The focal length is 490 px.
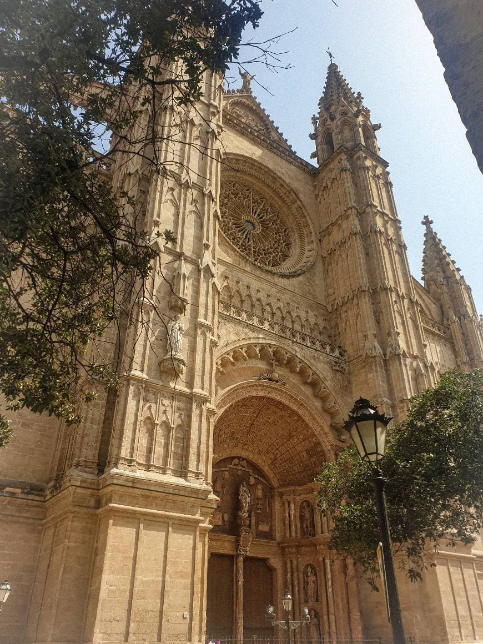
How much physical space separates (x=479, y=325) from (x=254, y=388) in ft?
47.2

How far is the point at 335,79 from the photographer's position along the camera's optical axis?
93.6 feet

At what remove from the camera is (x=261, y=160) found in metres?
22.4

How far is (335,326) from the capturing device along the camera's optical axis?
20172mm

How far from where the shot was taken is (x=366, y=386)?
58.0ft

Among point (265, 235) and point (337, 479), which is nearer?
point (337, 479)

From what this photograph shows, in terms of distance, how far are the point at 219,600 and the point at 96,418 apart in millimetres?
7381

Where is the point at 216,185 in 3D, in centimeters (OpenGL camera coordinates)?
(-84, 461, -1666)

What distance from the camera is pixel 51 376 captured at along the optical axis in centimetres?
628

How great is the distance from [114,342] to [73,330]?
5424 millimetres

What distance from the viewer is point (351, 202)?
22078 mm

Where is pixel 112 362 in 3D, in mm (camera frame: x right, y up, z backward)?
(-3050, -968, -11688)

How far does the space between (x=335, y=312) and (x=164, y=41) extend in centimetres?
1595

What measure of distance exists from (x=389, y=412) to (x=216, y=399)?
6.33 m

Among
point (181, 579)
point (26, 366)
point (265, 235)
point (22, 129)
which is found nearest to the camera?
point (22, 129)

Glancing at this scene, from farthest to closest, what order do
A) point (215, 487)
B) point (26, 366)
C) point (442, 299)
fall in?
point (442, 299) → point (215, 487) → point (26, 366)

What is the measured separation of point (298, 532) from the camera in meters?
16.1

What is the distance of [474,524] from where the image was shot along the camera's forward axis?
38.3ft

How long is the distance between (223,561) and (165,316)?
812 centimetres

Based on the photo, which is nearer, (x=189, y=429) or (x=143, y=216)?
(x=189, y=429)

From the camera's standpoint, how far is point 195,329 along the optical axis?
506 inches

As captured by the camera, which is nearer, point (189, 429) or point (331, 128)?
point (189, 429)

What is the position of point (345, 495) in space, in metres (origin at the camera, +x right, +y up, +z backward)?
(2.75, -4.59, -13.02)
